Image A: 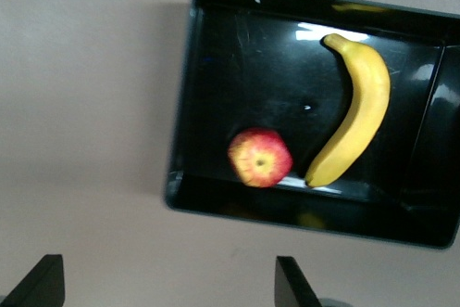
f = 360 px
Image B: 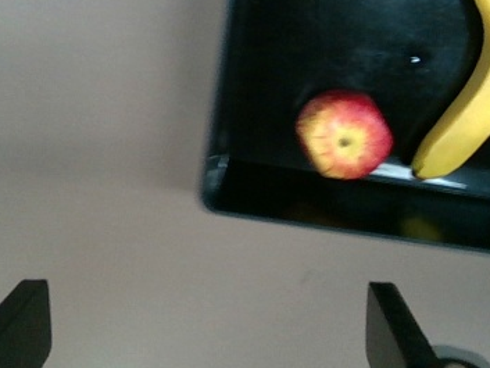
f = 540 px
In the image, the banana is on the right.
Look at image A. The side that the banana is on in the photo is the right.
